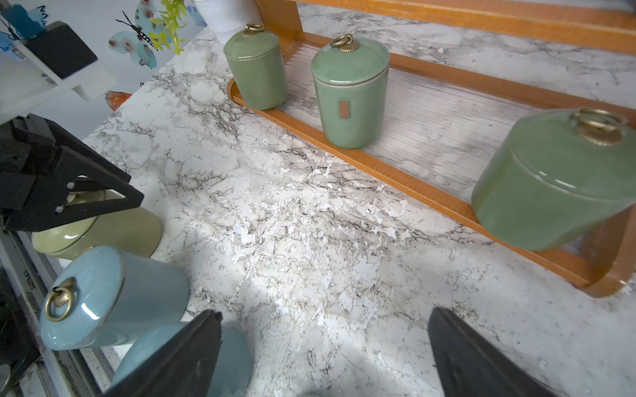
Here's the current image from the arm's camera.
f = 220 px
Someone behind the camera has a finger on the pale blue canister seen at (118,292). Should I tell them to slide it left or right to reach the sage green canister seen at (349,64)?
Right
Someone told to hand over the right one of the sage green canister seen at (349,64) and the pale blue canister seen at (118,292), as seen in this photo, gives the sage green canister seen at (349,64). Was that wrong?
No
